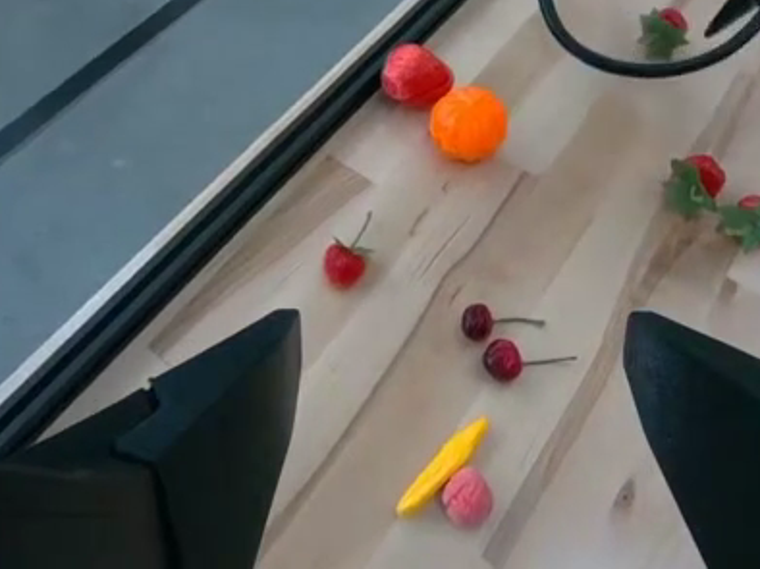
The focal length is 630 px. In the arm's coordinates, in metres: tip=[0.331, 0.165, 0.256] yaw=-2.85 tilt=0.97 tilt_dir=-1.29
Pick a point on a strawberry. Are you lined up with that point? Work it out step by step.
Strawberry: at (753, 222)
Where the gripper would land if it went straight down: (426, 558)
Gap right in the image: about 0.204 m
Gap up in the image: about 0.178 m
Image right, in the arm's axes = (cos(yaw), sin(yaw)) = (cos(-2.85), sin(-2.85)) = (-0.958, -0.287)
Image up, in the arm's axes = (-sin(yaw), cos(yaw)) = (0.287, -0.958)
Move = gap right * image right + gap up * image up = 0.204 * (-0.958, -0.287) + 0.178 * (0.287, -0.958) = (-0.144, -0.229) m
Goal = tip + move = (0.331, 0.165) + (-0.144, -0.229) = (0.187, -0.064) m
Length of the move = sqrt((-0.144)^2 + (-0.229)^2) = 0.271 m
Lined up (within 0.02 m)? 0.271 >= 0.02, so no
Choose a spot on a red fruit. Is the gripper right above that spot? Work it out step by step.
Red fruit: at (417, 78)
Where the gripper would land if it went straight down: (426, 558)
Gap right in the image: about -0.002 m
Gap up in the image: about 0.290 m
Image right, in the arm's axes = (cos(yaw), sin(yaw)) = (cos(-2.85), sin(-2.85)) = (-0.958, -0.287)
Image up, in the arm's axes = (-sin(yaw), cos(yaw)) = (0.287, -0.958)
Move = gap right * image right + gap up * image up = -0.002 * (-0.958, -0.287) + 0.290 * (0.287, -0.958) = (0.085, -0.277) m
Goal = tip + move = (0.331, 0.165) + (0.085, -0.277) = (0.416, -0.112) m
Length of the move = sqrt(0.085^2 + (-0.277)^2) = 0.290 m
Lined up (within 0.02 m)? 0.290 >= 0.02, so no
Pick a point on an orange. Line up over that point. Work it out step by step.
Orange: at (469, 112)
Where the gripper would land if it went straight down: (426, 558)
Gap right in the image: about 0.032 m
Gap up in the image: about 0.257 m
Image right, in the arm's axes = (cos(yaw), sin(yaw)) = (cos(-2.85), sin(-2.85)) = (-0.958, -0.287)
Image up, in the arm's axes = (-sin(yaw), cos(yaw)) = (0.287, -0.958)
Move = gap right * image right + gap up * image up = 0.032 * (-0.958, -0.287) + 0.257 * (0.287, -0.958) = (0.043, -0.255) m
Goal = tip + move = (0.331, 0.165) + (0.043, -0.255) = (0.374, -0.090) m
Length of the move = sqrt(0.043^2 + (-0.255)^2) = 0.259 m
Already lined up (within 0.02 m)? 0.259 >= 0.02, so no
